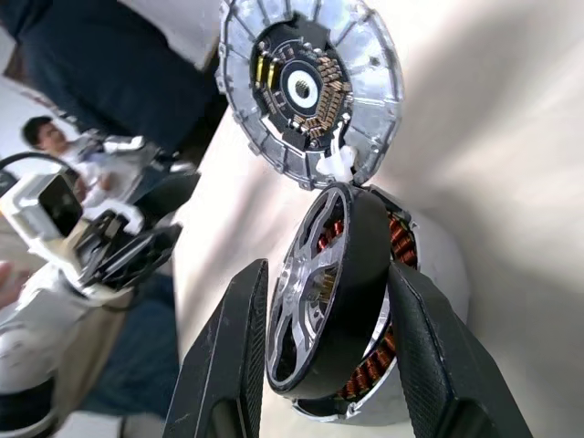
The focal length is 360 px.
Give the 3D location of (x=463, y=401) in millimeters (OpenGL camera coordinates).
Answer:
(29, -31, -60)

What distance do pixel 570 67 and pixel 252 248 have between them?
25.7 cm

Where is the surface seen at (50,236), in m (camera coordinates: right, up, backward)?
(-0.167, -0.015, -0.249)

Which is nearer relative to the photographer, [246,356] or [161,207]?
[246,356]

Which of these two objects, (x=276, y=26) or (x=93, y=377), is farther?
(x=93, y=377)

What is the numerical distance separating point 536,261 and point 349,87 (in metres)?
0.086

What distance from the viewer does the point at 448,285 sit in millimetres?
117

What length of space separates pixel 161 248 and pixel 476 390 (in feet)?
0.706

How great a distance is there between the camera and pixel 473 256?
12.7 cm

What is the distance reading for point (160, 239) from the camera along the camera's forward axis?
0.778 ft

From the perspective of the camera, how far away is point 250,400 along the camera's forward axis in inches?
2.50

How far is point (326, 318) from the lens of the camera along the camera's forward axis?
91 mm

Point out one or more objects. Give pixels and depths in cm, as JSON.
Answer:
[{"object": "spoked rotor", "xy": [318, 291], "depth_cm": 11.2}]

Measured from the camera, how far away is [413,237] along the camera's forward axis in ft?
0.390

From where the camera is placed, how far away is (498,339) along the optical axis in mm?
109

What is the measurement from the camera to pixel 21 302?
28.8 centimetres

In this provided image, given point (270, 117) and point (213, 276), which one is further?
point (213, 276)

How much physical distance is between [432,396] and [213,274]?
362mm
